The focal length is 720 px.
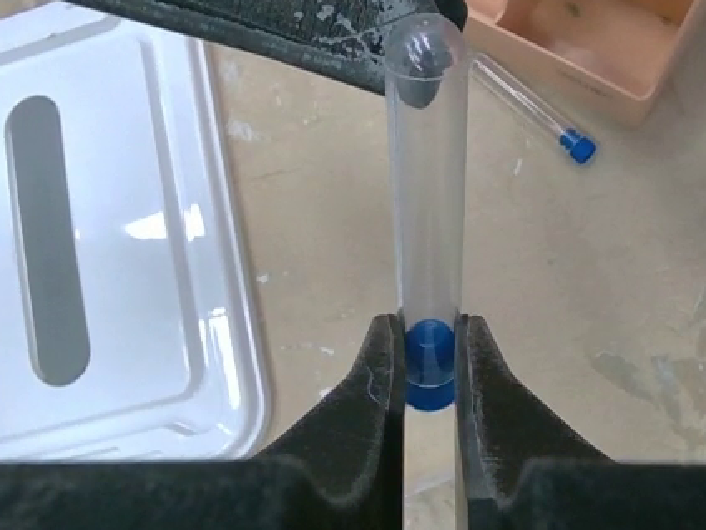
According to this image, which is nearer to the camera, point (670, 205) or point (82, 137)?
point (670, 205)

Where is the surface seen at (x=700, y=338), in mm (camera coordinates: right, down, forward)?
(170, 36, 336)

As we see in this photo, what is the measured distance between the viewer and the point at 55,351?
0.421 meters

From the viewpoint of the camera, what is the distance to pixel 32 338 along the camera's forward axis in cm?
42.6

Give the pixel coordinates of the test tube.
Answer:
(427, 200)

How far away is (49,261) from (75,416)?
89 mm

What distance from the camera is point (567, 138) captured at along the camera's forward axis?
1.180 ft

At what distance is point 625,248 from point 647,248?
11mm

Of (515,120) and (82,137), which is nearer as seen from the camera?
(515,120)

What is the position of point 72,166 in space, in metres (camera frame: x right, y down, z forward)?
(-0.160, -0.057, 0.436)

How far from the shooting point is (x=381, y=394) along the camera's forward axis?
100 millimetres

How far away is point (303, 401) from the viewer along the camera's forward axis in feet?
1.280

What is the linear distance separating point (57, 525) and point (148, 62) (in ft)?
1.415

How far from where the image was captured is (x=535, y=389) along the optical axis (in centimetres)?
35.6

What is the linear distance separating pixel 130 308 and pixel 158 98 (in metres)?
0.120

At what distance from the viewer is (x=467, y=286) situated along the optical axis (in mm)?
373

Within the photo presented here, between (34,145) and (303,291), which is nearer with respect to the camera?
(303,291)

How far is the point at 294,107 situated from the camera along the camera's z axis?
41.5 cm
